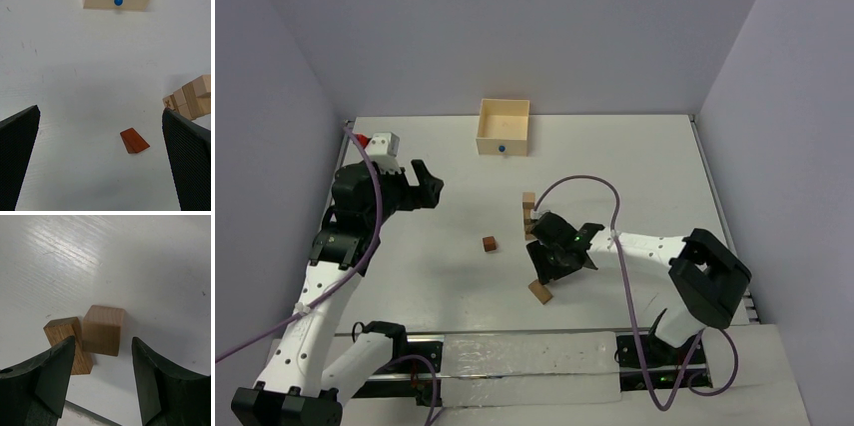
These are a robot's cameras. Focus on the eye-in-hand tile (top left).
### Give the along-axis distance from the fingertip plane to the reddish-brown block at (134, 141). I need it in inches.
~3.5 in

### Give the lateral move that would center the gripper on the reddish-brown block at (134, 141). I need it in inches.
right 2.1 in

